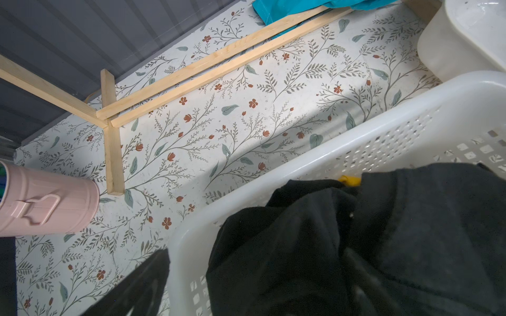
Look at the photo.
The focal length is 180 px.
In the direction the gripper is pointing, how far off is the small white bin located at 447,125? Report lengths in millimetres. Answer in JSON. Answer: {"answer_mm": 119}
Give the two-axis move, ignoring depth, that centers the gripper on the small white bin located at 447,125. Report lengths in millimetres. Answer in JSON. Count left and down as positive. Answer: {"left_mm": -205, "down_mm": -32}
